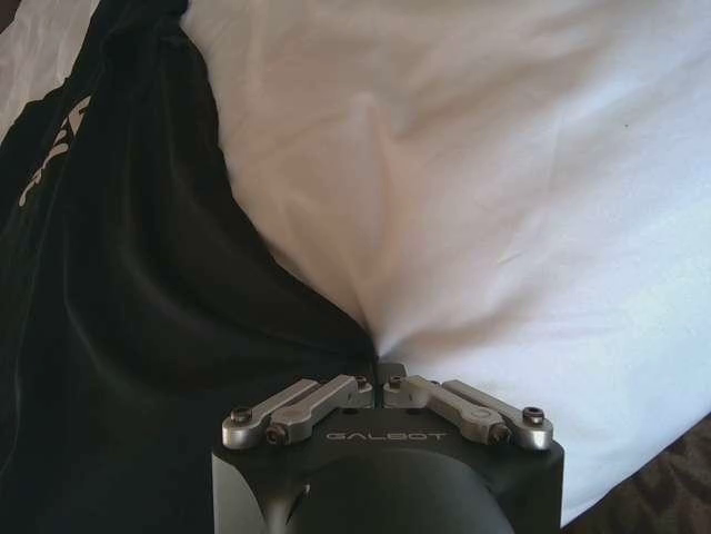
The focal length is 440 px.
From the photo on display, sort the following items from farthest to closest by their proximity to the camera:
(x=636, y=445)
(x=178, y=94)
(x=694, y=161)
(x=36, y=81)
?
(x=36, y=81) → (x=178, y=94) → (x=636, y=445) → (x=694, y=161)

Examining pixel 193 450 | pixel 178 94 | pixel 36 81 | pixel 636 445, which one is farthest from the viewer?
pixel 36 81

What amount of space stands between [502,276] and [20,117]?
26.26 inches

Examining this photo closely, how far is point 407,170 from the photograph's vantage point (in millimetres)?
211

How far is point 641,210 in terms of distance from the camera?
17.1 cm

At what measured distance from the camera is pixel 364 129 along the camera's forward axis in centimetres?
22.8

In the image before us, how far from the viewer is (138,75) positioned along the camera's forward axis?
40.6cm

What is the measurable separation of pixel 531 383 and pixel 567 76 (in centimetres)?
13.1

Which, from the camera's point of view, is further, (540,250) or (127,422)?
(127,422)

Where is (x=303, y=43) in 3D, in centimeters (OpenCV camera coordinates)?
(-2.9, -14.3, 27.2)

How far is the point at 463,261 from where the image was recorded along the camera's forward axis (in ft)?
0.628

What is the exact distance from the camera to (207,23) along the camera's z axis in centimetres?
36.9

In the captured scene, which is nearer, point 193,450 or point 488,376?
point 488,376

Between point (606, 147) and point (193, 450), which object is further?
point (193, 450)

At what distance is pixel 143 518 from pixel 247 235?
171mm

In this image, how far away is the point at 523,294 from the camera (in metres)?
0.183

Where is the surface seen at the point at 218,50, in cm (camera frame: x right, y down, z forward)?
(-10.5, -17.4, 34.1)

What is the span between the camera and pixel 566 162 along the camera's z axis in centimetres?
18.1

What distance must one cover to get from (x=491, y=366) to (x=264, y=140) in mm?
188

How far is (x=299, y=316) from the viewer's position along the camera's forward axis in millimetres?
222

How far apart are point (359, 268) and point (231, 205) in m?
0.110

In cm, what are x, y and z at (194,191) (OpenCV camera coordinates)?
(-10.6, -5.3, 29.5)

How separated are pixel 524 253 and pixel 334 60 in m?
0.157
